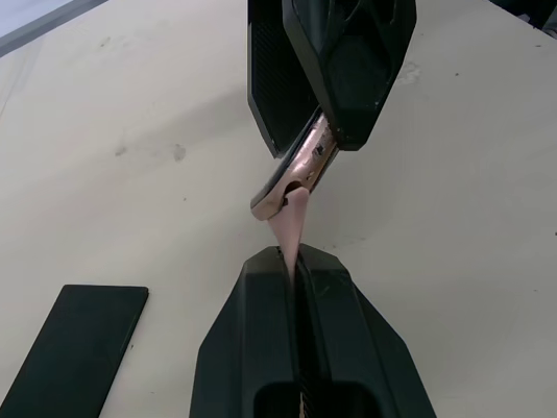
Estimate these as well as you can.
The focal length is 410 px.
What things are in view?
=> Black grippers, a shiny copper-pink item with a pink strip, a flat dark rectangle, a pale surface
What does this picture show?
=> Two dark grippers meet over a pale, marked surface, with a shiny copper-pink item and a soft-looking pink strip between them.
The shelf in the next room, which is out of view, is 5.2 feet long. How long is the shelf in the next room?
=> 5.2 feet
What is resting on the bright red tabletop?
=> The surface isn't red; it's pale off-white, with a flat dark rectangle on it
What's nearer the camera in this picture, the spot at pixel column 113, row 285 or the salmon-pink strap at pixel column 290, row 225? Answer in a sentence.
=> The salmon-pink strap at pixel column 290, row 225 is closest.
